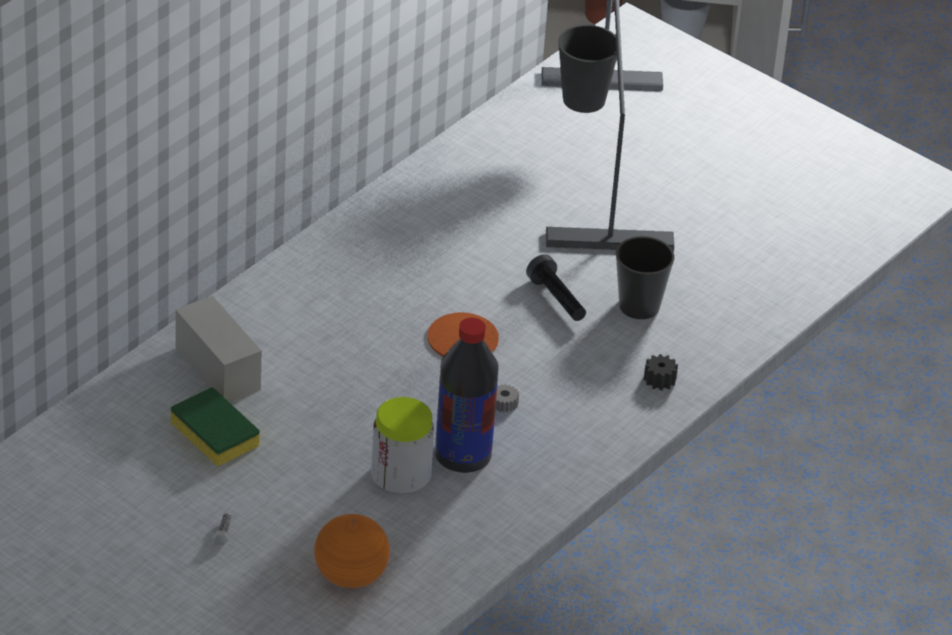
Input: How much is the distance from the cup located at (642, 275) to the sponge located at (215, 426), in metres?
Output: approx. 0.56 m
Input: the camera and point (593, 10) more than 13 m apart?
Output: no
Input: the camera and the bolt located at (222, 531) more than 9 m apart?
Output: no
